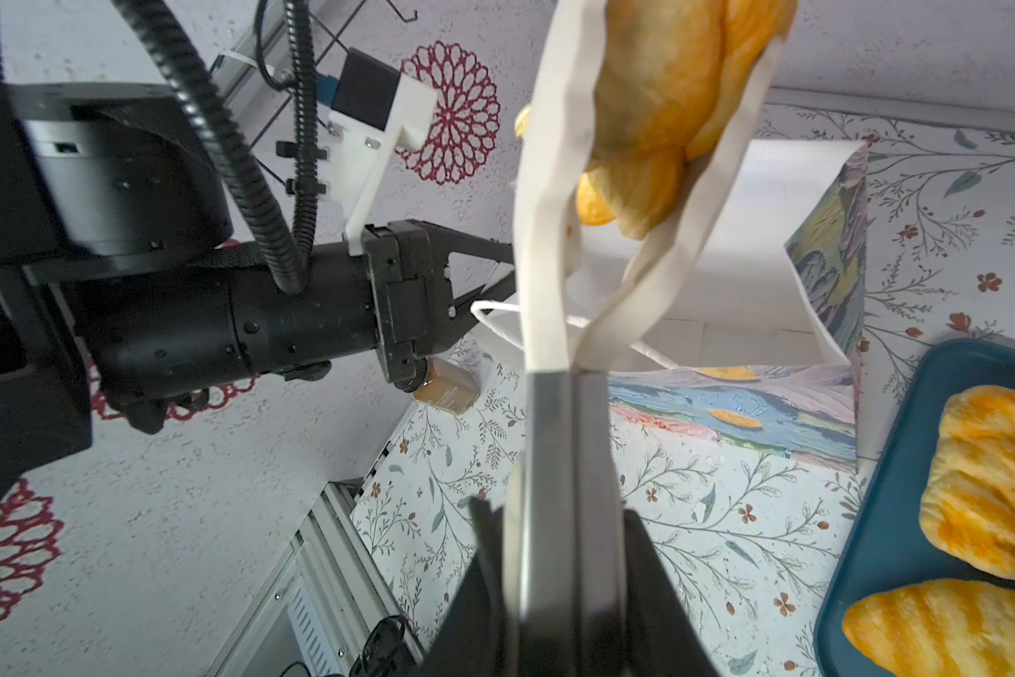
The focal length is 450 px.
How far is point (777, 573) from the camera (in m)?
0.367
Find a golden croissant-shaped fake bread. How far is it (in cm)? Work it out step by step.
Pixel: (986, 499)
Edges: (971, 564), (1013, 391)
Apparent size = √((1013 − 971)² + (564 − 391)²) = 178 px
True size ≈ 11.0 cm
Distance = focal length × true size / apparent size = 450 × 11.0 / 178 = 27.8 cm
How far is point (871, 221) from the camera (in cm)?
44.3
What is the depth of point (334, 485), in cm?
66.2
